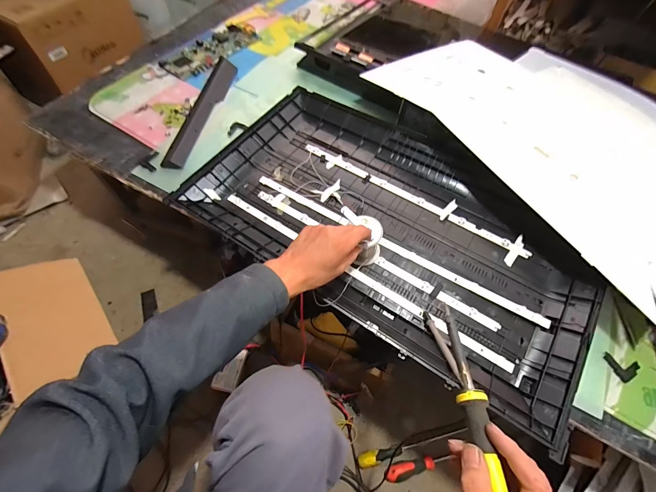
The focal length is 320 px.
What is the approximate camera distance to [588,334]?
47.0 cm

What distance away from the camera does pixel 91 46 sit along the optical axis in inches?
39.96

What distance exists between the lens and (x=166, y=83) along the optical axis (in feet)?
2.674

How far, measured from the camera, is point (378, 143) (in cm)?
69.7

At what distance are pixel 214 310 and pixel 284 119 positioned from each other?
52.6cm

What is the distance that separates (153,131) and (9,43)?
0.575 meters

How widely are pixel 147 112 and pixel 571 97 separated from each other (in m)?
0.987

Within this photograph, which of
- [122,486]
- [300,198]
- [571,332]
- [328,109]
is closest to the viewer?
[122,486]

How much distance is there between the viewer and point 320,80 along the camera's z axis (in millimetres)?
862

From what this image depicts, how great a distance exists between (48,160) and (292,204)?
96.8 cm

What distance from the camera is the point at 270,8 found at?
3.459 feet

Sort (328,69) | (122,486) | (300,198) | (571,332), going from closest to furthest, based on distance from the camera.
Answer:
(122,486), (571,332), (300,198), (328,69)

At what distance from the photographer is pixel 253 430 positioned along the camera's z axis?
285 mm

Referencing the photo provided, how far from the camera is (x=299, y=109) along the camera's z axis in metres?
0.754

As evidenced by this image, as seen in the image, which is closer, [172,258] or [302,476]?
[302,476]

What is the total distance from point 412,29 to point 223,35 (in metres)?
1.211

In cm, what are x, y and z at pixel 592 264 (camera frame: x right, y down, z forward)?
(41.1, 2.9, 49.4)

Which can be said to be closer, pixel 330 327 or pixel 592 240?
pixel 592 240

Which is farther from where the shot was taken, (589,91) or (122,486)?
(589,91)

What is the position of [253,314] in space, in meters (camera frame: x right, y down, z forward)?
(-0.089, 0.082, 0.381)

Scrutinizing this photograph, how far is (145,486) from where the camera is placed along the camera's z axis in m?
0.604

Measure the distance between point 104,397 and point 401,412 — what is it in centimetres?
63.5

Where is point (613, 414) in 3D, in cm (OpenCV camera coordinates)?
(43.0, 25.5, 48.1)
